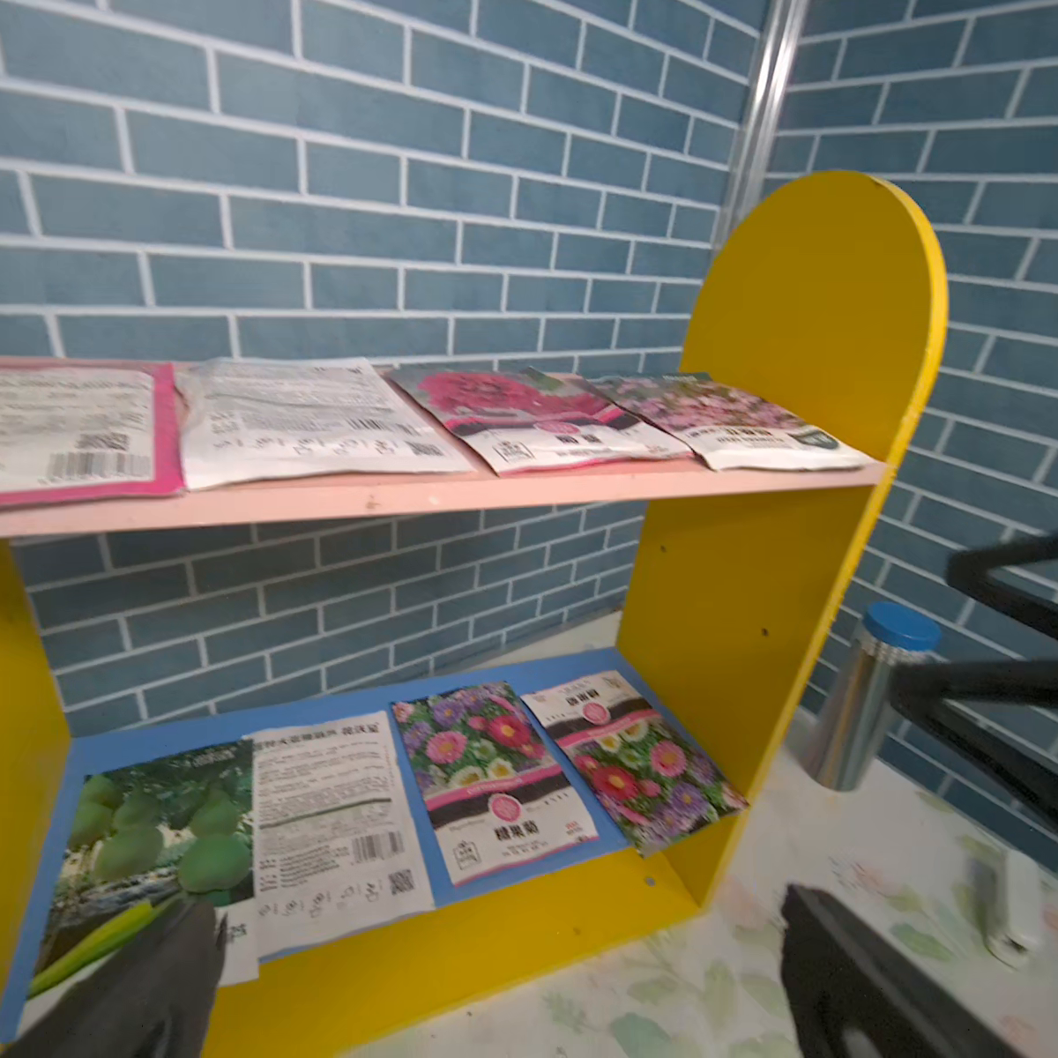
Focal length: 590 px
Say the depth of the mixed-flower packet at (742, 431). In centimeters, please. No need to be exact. 33 cm
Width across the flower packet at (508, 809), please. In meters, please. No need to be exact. 0.11 m
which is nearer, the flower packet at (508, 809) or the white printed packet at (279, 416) the white printed packet
